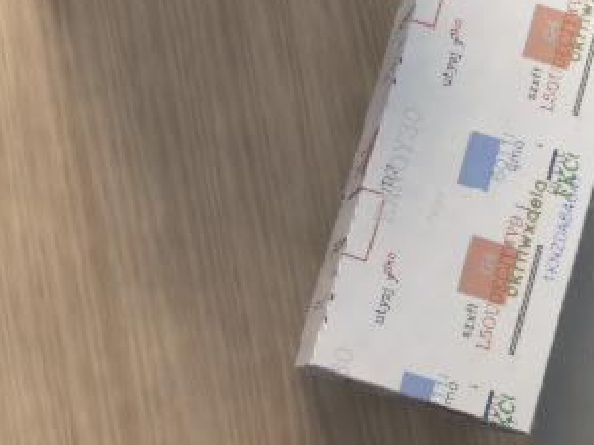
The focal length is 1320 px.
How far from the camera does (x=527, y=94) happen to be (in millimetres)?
524

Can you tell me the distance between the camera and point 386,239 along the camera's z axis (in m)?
0.510

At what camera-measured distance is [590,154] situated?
52.4 centimetres

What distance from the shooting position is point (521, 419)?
0.507m

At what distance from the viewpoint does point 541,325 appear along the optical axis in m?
0.513

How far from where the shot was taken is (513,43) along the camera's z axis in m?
0.526
